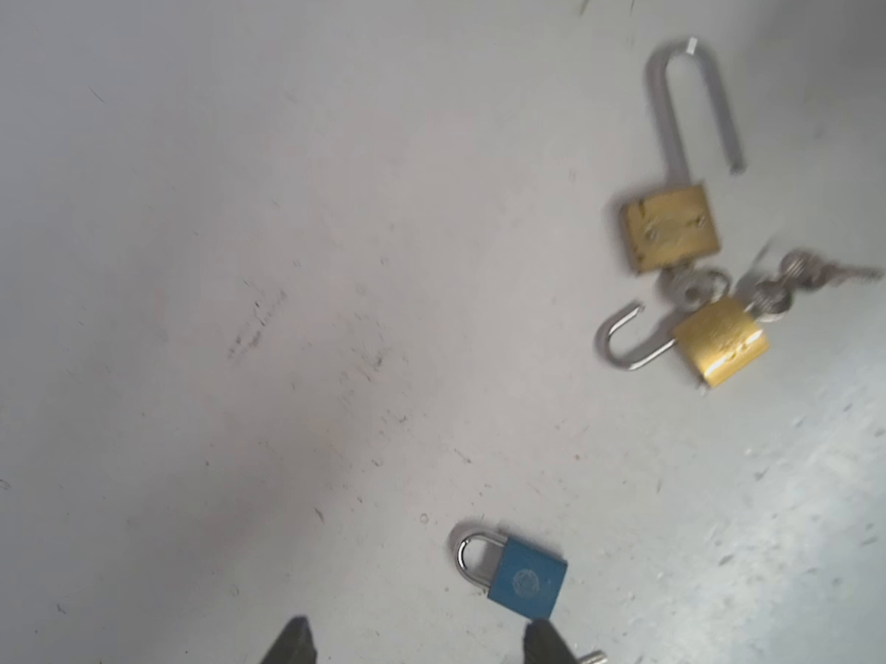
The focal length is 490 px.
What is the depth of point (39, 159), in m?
0.258
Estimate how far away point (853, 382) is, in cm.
17.7
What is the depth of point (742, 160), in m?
0.186
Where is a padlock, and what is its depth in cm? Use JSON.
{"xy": [525, 587], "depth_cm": 18.9}
